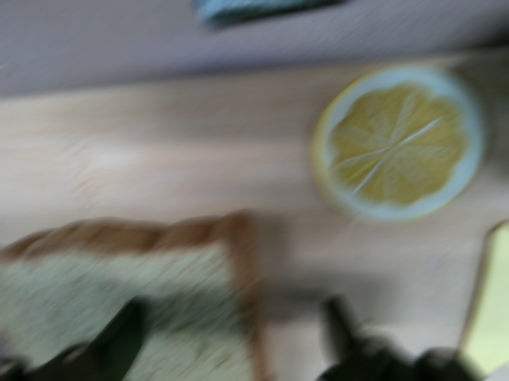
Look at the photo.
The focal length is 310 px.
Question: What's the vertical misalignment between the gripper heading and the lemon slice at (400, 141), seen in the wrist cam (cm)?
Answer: A correction of 8.4 cm up.

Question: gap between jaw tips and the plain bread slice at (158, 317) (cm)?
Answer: 4.0 cm from the fingertips.

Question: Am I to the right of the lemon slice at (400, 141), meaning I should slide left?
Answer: no

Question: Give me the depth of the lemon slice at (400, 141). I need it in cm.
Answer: Looks like 11.1 cm.

